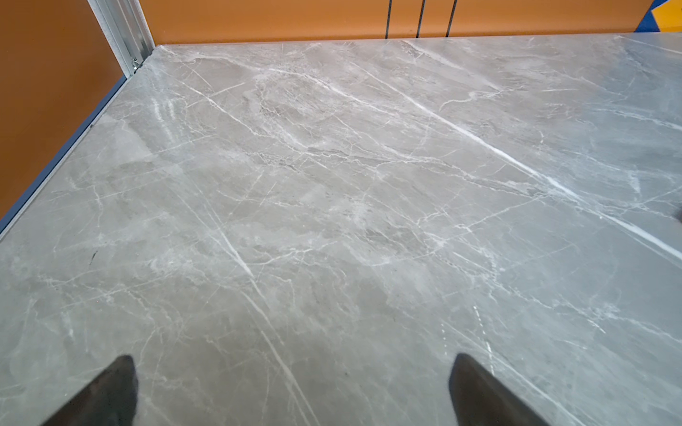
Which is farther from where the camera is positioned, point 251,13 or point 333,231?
point 251,13

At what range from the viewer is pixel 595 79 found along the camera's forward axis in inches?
12.37

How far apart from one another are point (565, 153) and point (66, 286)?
1.149 ft

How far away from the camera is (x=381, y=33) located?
406mm

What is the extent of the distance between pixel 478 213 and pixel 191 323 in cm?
18.7

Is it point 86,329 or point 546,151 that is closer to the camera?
point 86,329

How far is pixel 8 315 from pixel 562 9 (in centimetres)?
56.9

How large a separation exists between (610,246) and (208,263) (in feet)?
0.776

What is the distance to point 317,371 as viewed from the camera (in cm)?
16.3

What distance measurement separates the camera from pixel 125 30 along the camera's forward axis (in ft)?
1.211

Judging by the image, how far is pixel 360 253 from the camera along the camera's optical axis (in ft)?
0.665

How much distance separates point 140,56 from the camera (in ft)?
1.293

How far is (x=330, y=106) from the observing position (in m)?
0.290

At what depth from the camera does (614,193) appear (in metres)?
0.235

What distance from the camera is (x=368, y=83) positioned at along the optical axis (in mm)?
313

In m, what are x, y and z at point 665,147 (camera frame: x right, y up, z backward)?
(0.226, 0.045, -0.260)

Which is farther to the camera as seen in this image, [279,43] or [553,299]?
[279,43]

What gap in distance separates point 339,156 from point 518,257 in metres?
0.131

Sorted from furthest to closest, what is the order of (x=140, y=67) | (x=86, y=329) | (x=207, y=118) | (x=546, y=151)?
(x=140, y=67) → (x=207, y=118) → (x=546, y=151) → (x=86, y=329)

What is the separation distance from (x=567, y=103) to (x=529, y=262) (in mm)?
164

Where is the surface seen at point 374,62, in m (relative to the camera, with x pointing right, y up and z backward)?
(0.033, 0.149, -0.337)

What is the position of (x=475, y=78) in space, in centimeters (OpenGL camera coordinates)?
(12.4, 12.1, -31.8)

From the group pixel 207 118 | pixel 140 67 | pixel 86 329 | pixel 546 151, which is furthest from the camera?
pixel 140 67
